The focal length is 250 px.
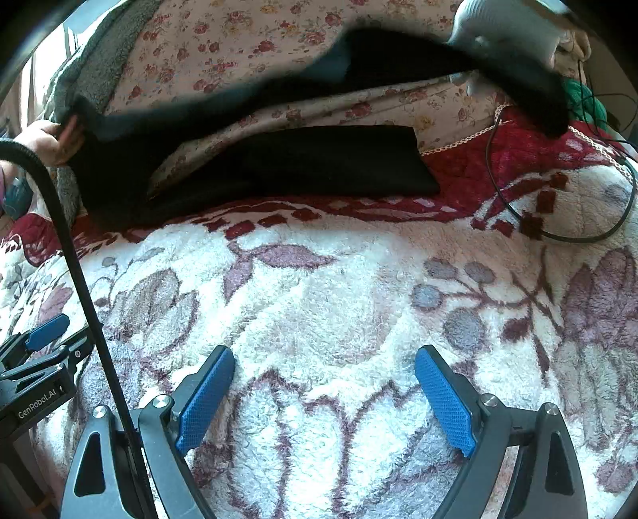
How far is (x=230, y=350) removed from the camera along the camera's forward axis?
10.8 cm

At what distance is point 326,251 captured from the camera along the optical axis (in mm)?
168

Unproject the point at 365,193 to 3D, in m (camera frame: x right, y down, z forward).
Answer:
(0.047, -0.094, 0.243)

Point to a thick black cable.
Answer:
(74,263)

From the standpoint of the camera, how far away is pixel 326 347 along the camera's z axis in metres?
0.117

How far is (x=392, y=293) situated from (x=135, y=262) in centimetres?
21.9

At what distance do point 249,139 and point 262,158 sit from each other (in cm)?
4.3

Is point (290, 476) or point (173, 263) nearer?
point (290, 476)

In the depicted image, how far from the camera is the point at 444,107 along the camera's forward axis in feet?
0.759

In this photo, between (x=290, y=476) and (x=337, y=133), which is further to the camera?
(x=337, y=133)

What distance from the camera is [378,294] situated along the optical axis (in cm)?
13.8

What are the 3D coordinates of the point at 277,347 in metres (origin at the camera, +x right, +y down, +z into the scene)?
(-0.021, 0.032, 0.117)

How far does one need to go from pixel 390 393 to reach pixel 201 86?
43.5 cm

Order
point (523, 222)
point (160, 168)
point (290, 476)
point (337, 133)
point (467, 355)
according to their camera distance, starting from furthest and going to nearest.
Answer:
point (160, 168) > point (337, 133) > point (523, 222) > point (467, 355) > point (290, 476)

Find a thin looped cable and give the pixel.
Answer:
[577, 236]

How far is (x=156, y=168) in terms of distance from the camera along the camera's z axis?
11.45 inches

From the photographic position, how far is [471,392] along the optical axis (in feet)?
0.230

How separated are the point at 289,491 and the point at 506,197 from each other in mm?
288

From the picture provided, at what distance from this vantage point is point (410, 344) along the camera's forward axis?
4.59 inches
